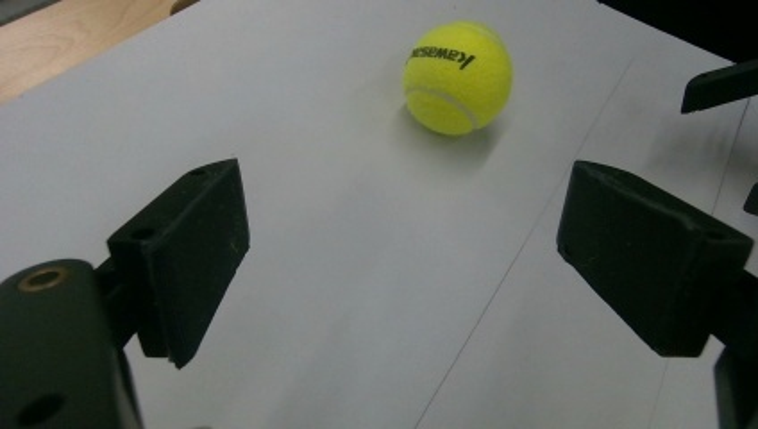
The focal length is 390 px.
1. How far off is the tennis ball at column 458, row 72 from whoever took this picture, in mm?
213 mm.
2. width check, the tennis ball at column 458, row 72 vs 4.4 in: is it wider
No.
